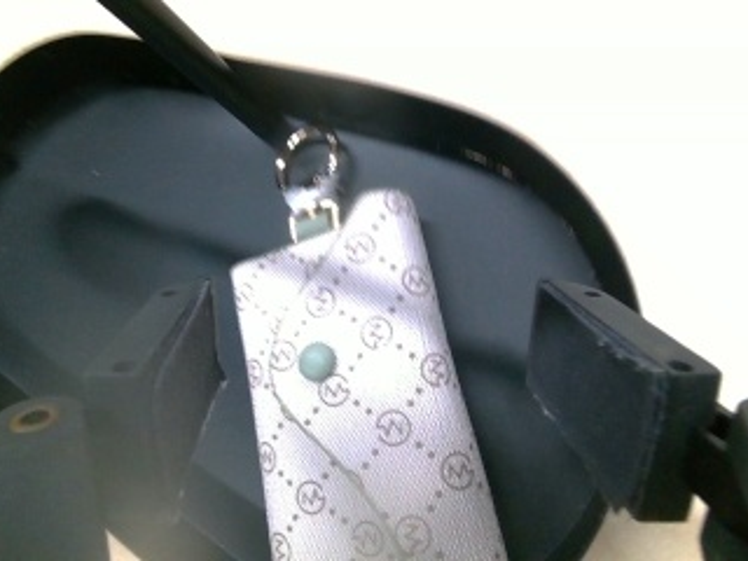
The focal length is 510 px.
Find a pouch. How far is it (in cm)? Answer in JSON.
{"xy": [361, 466], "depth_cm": 12.5}
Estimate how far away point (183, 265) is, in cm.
19.7
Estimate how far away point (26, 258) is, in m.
0.23
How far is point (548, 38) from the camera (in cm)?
16.4
